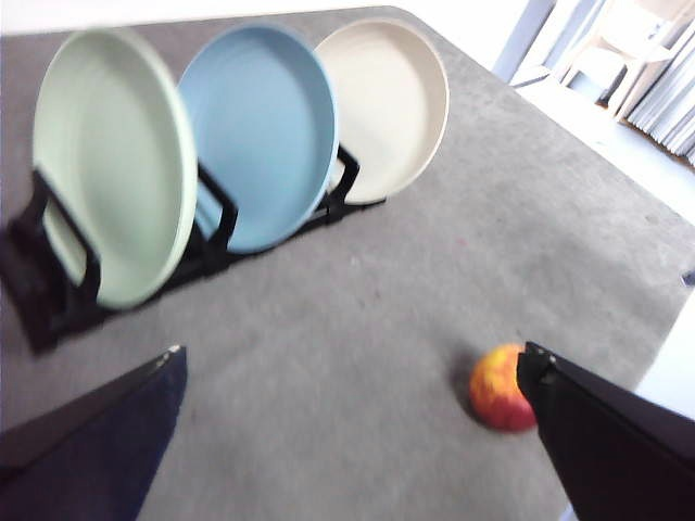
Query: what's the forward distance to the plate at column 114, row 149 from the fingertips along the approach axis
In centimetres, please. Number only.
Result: 29.7
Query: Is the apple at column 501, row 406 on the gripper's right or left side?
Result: right
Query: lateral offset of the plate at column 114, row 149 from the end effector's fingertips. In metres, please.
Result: left 0.197
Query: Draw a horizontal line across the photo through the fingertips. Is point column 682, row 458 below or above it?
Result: below
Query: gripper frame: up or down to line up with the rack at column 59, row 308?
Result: down
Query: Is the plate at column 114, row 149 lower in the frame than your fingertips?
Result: no
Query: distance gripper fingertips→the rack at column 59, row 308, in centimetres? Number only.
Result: 34.1
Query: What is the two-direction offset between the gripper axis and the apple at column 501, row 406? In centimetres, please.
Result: right 12.3, down 19.0
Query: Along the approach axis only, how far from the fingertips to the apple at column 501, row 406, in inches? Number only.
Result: 9.2
